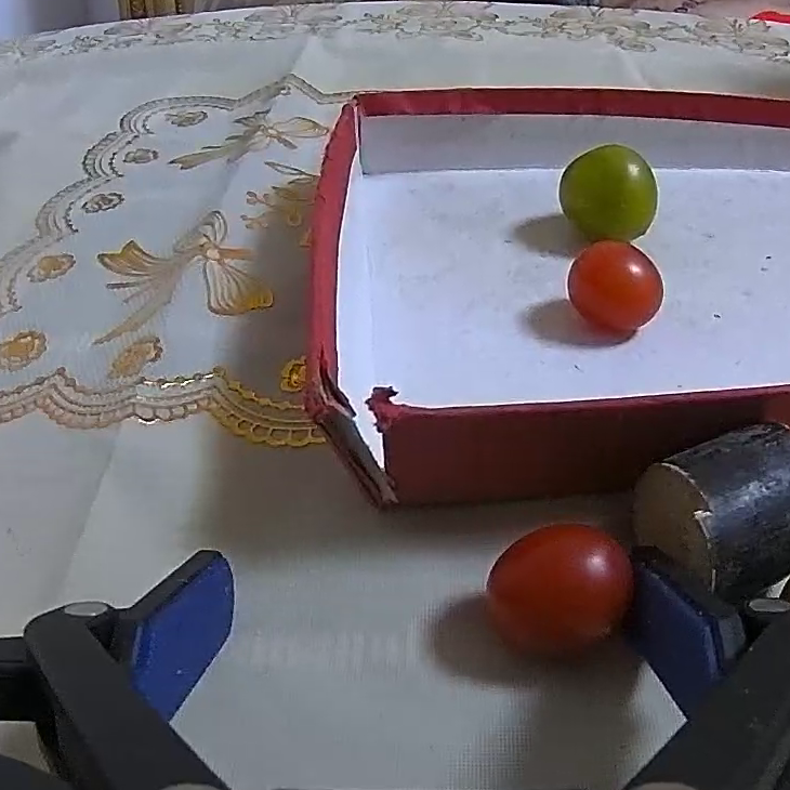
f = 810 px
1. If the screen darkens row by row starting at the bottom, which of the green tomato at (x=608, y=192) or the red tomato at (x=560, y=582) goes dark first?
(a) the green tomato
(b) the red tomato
(b) the red tomato
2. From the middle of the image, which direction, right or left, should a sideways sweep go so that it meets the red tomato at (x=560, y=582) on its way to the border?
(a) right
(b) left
(a) right
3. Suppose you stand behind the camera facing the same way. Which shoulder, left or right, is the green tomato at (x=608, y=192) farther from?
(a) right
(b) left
(b) left
